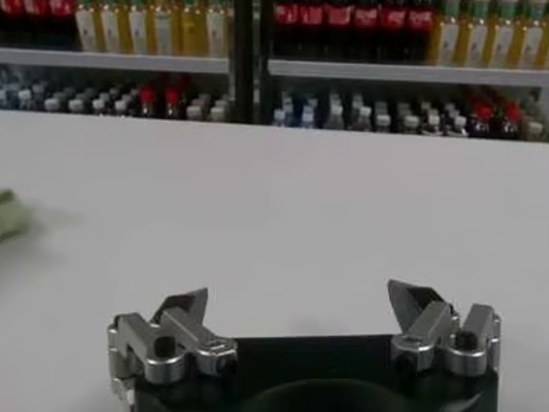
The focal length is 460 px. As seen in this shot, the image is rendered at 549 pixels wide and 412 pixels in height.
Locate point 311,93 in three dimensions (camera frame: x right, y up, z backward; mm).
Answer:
(120, 362, -1473)

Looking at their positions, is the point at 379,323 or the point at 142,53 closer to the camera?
the point at 379,323

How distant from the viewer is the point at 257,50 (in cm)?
116.9

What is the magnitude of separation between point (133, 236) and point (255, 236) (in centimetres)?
10.3

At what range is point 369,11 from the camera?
118.0 centimetres

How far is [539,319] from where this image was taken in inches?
12.36

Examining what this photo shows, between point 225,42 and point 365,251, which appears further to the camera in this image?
point 225,42

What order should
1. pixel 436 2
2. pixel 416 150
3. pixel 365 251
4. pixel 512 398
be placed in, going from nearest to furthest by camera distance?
pixel 512 398 → pixel 365 251 → pixel 416 150 → pixel 436 2

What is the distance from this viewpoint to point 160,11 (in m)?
1.222

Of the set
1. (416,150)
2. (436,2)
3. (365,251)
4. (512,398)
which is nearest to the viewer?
(512,398)

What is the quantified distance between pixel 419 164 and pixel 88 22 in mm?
1089

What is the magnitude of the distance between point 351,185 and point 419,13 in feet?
2.945

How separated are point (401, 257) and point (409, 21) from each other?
100.1 centimetres

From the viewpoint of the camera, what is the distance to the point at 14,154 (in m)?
0.521

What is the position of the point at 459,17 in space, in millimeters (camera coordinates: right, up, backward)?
(488, 496, -1178)

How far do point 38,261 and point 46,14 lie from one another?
44.84 inches

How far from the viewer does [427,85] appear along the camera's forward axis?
1467 millimetres

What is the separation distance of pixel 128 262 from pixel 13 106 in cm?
126.8

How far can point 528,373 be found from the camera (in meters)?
0.275

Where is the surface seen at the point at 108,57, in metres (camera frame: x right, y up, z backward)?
(-0.451, 0.404, -1.250)

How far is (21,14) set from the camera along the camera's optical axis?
1252 mm

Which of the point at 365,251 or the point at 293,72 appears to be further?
the point at 293,72

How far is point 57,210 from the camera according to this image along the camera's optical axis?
0.425 metres
